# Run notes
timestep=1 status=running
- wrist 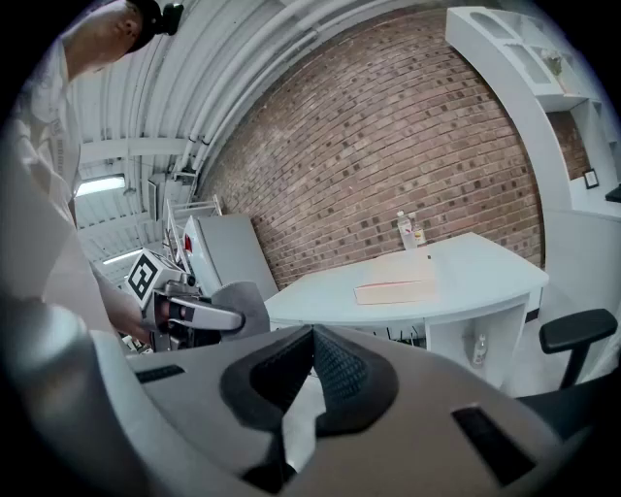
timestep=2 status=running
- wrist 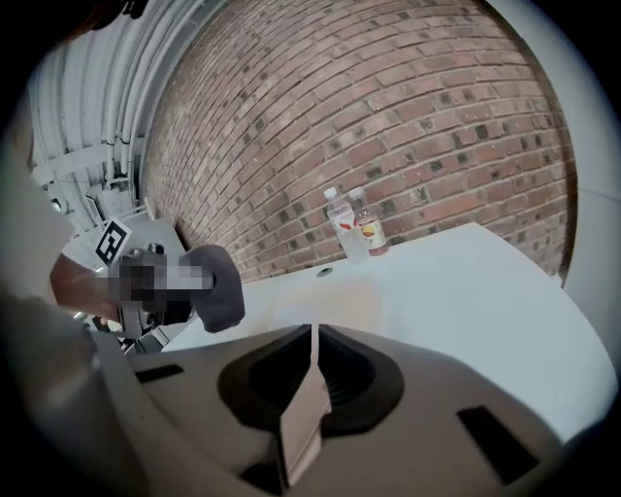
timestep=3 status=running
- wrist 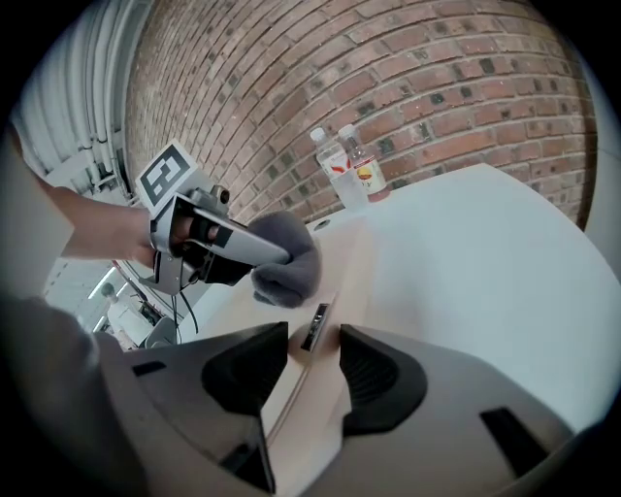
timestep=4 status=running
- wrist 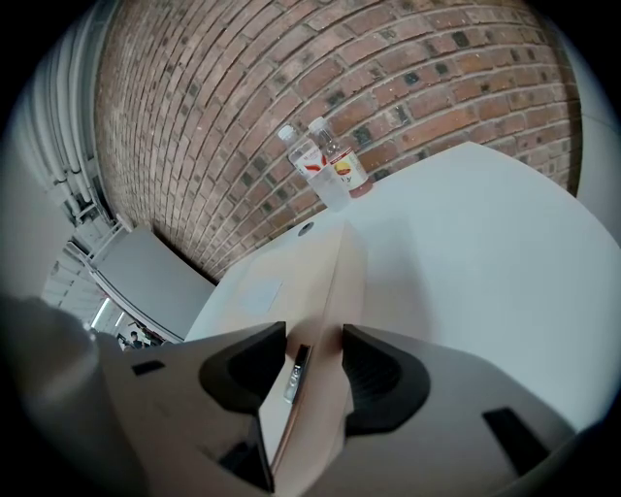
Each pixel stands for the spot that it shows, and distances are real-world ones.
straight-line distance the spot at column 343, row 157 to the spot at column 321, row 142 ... 6.2 centimetres.
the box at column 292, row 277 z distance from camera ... 14.4 centimetres.
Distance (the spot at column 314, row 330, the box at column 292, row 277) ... 5.8 centimetres.
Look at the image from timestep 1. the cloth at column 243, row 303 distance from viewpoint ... 18.5 centimetres.
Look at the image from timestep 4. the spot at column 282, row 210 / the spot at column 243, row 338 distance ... 47.2 centimetres.
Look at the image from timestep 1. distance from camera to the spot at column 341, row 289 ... 65.9 centimetres.
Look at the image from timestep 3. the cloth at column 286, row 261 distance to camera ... 14.9 centimetres.
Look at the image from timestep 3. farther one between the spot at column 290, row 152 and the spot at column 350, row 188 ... The spot at column 290, row 152.
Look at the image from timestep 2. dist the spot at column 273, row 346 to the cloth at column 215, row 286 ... 13.9 centimetres.
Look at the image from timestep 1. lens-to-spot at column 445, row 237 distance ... 66.6 centimetres.
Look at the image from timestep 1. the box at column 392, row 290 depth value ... 37.6 centimetres.
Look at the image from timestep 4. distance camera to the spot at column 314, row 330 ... 10.3 centimetres.
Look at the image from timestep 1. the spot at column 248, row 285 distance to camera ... 21.2 centimetres.
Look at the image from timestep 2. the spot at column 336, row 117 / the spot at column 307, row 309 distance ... 54.6 centimetres.
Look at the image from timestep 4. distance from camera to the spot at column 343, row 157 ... 28.2 centimetres.
